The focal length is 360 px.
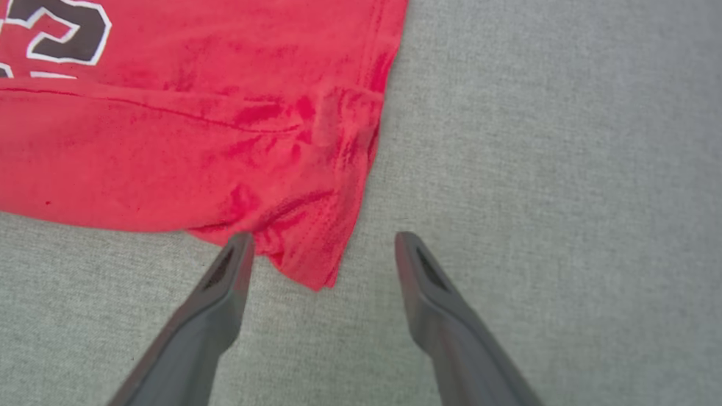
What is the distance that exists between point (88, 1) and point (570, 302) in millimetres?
276

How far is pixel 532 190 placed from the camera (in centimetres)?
17.7

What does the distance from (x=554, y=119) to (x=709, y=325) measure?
0.395 feet

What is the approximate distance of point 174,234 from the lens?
150 mm

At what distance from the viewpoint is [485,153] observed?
0.587 ft

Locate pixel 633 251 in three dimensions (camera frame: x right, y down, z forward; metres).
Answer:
(0.126, 0.023, 0.178)

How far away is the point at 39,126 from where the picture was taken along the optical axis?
0.464 ft

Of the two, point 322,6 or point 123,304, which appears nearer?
point 123,304

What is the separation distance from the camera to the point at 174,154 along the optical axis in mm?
148

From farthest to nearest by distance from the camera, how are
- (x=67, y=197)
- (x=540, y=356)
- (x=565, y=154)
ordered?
(x=565, y=154)
(x=540, y=356)
(x=67, y=197)

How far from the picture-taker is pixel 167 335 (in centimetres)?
6.6

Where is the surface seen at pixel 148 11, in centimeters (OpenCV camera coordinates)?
(-10.7, -9.7, 17.3)

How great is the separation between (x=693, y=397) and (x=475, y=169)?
0.467 feet

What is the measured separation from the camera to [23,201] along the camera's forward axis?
0.449 feet

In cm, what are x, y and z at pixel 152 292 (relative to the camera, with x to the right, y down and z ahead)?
(-9.0, 3.8, 14.4)

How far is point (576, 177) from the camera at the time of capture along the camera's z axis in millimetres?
183

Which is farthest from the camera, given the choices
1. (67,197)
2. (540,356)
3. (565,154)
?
(565,154)

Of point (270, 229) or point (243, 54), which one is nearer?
point (270, 229)

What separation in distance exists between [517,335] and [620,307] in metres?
0.05

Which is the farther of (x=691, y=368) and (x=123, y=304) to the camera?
(x=691, y=368)

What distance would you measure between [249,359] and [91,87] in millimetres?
140

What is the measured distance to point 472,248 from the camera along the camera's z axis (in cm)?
16.6

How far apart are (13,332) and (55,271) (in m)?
0.03
